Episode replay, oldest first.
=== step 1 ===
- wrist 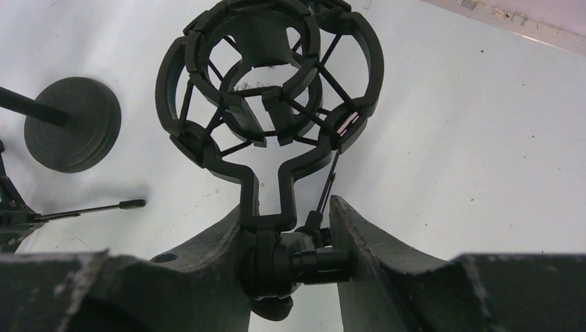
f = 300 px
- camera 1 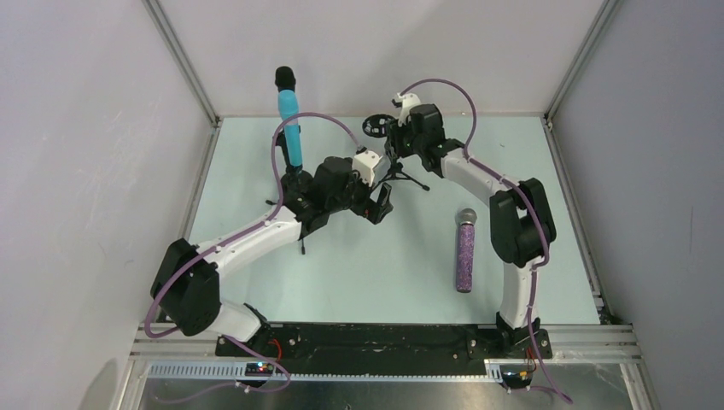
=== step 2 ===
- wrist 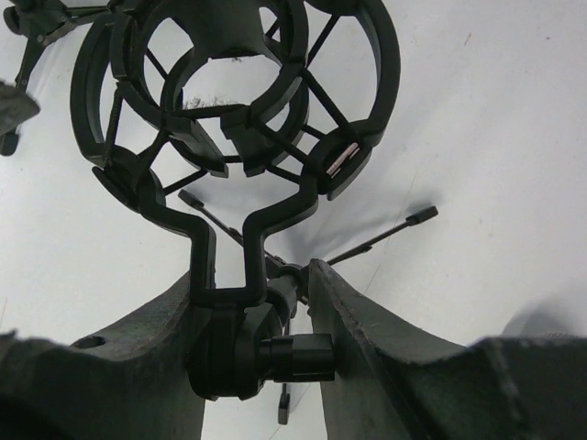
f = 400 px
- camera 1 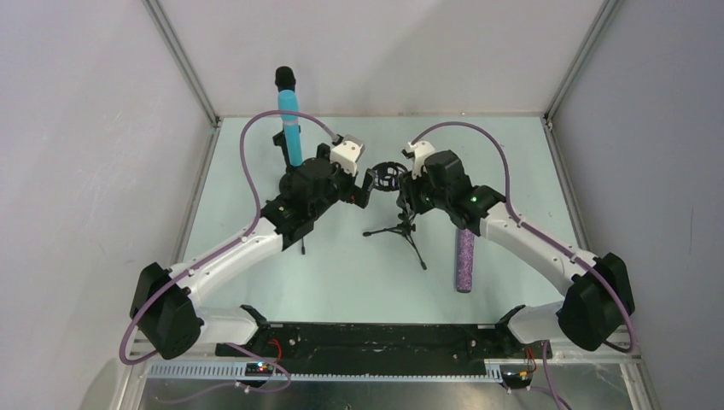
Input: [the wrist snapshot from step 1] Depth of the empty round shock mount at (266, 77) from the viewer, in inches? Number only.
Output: 13
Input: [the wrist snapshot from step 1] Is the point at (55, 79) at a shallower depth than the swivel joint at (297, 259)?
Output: No.
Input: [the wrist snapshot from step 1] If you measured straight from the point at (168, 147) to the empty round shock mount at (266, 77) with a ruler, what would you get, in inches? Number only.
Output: 5
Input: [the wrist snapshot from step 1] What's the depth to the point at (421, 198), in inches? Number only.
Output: 11
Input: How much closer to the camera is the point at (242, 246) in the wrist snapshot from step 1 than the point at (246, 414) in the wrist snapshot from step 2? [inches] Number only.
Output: 9
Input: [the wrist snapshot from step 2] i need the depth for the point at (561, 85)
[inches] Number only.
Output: 12
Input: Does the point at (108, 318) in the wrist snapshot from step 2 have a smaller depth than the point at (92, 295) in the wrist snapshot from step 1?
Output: No.
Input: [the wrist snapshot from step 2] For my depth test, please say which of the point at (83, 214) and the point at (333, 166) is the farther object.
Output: point at (83, 214)
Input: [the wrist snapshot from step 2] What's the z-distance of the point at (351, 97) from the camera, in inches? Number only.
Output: 13
